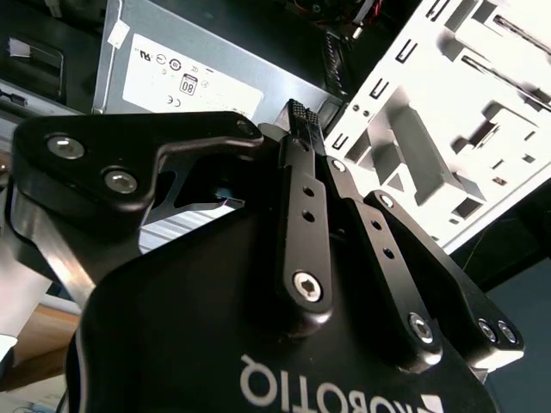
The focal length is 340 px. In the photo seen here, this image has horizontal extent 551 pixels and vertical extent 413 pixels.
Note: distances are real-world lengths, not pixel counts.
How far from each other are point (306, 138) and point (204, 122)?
0.05 m

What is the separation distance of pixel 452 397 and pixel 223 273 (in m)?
0.06

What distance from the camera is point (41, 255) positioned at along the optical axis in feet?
0.28

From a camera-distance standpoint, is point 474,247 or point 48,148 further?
point 474,247

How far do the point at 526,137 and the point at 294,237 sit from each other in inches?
15.96

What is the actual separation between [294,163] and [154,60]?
12.8cm

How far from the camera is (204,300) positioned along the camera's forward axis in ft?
0.22

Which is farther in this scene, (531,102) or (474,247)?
(474,247)

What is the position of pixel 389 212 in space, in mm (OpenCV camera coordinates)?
(41, 3, 121)

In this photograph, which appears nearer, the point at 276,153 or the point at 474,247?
the point at 276,153

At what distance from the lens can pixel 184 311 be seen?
2.48 inches

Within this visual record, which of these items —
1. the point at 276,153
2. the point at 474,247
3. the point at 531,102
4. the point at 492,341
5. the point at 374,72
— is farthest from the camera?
the point at 474,247

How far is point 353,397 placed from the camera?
6.4 centimetres

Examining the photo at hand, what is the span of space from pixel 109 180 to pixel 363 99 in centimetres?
15.1

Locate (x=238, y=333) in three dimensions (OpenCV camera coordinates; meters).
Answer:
(-0.007, 0.024, 0.064)

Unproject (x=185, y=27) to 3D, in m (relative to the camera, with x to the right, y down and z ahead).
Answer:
(-0.047, -0.096, 0.182)

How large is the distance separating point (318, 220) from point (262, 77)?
133 millimetres

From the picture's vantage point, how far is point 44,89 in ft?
0.68

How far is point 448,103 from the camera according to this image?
0.36 m

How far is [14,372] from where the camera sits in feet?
3.63

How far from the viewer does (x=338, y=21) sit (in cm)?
30.2

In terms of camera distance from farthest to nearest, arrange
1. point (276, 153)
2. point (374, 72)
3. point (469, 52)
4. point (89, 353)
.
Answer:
point (469, 52) > point (374, 72) > point (276, 153) > point (89, 353)

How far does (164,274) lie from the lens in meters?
0.07
